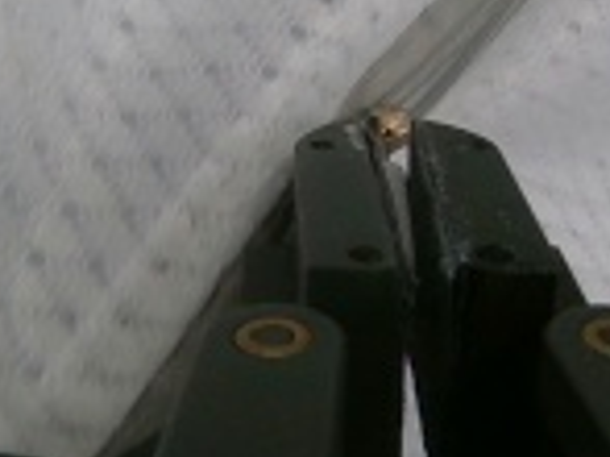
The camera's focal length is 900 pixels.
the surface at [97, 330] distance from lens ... 9.9 centimeters
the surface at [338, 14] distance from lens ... 12.3 centimeters
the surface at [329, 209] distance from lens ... 9.1 centimeters
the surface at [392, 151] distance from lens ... 11.8 centimeters
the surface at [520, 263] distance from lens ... 8.0 centimeters
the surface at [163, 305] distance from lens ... 10.2 centimeters
